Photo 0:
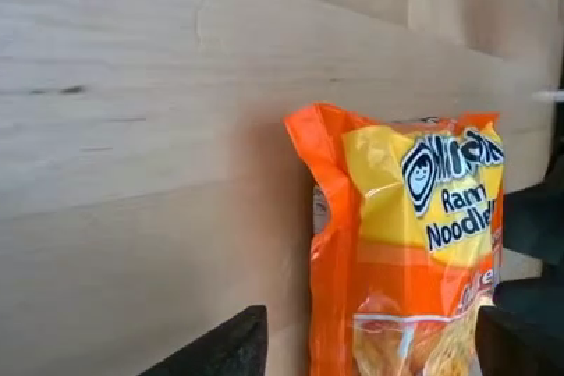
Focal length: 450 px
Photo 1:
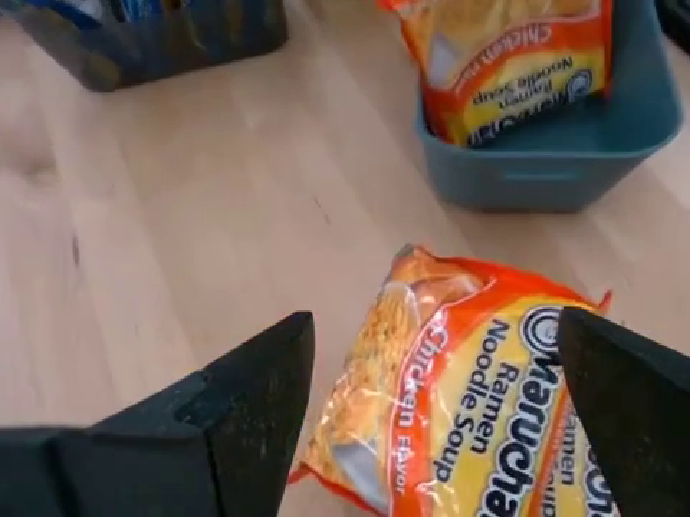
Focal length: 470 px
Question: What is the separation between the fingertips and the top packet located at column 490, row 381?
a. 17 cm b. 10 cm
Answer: b. 10 cm

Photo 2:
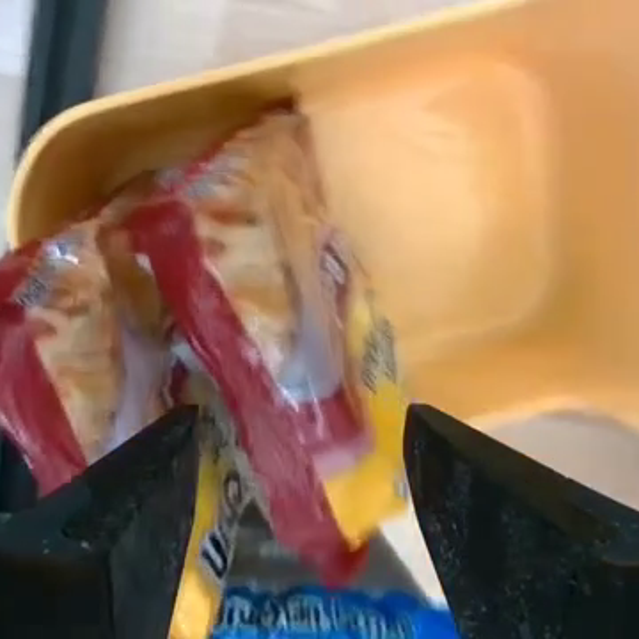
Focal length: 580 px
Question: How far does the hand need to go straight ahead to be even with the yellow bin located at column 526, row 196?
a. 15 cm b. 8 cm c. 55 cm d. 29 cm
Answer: a. 15 cm

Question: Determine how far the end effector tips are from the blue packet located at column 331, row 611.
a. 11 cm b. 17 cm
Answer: a. 11 cm

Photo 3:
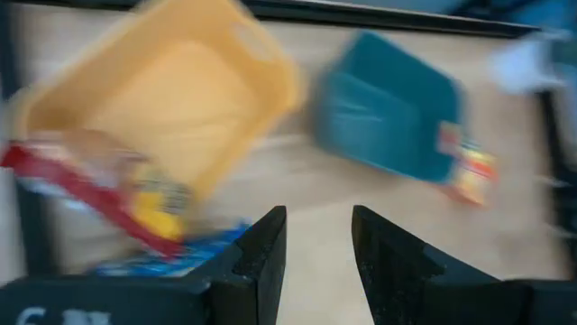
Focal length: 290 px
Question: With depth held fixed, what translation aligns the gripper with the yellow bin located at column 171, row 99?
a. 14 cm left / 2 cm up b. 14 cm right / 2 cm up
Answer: a. 14 cm left / 2 cm up

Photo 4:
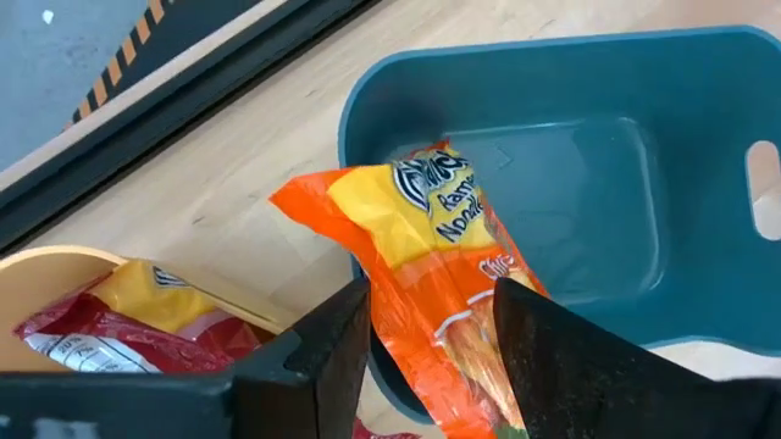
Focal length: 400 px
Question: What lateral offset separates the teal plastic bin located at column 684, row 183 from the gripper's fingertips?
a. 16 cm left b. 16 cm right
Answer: b. 16 cm right

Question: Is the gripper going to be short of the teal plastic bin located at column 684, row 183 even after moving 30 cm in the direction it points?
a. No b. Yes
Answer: a. No

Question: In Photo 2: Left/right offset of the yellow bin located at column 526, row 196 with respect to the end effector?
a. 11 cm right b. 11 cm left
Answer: a. 11 cm right

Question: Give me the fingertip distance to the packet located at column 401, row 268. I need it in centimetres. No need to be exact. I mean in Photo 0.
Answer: 2 cm.

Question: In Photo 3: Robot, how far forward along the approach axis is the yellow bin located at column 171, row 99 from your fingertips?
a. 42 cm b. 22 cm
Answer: b. 22 cm

